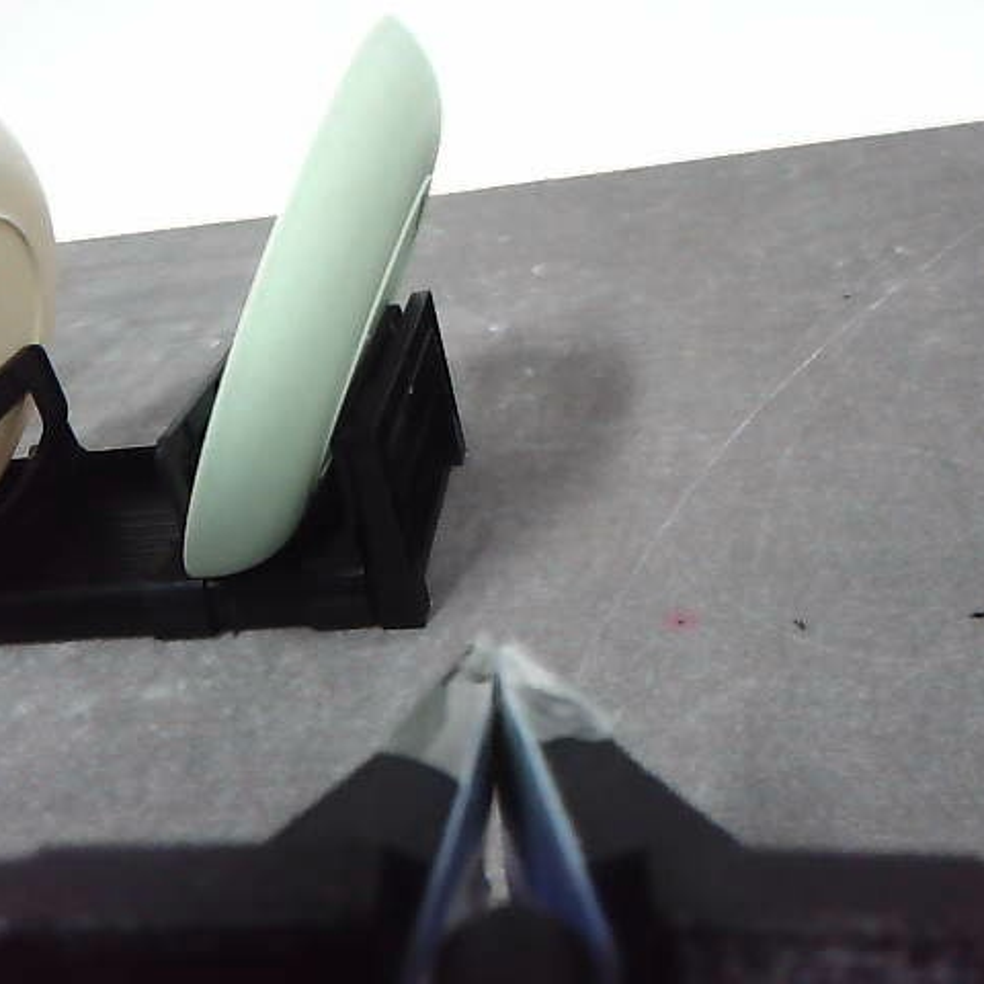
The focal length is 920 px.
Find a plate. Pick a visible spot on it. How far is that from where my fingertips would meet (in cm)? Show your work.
Where the fingertips would meet: pixel (505, 711), depth ≈ 12.3 cm
Plate: pixel (339, 247), depth ≈ 23.7 cm
Ahead = object depth - fingertip depth = 23.7 - 12.3 = 11.4 cm
Right of the fingertips ≈ -4.2 cm
Down from the fingertips ≈ -9.2 cm
Straight-line distance = sqrt(ahead^2 + right^2 + down^2) = sqrt(11.4^2 + (-4.2)^2 + (-9.2)^2) = 15.2 cm
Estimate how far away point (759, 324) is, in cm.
46.9
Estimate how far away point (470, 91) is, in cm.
71.7
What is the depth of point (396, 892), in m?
0.063
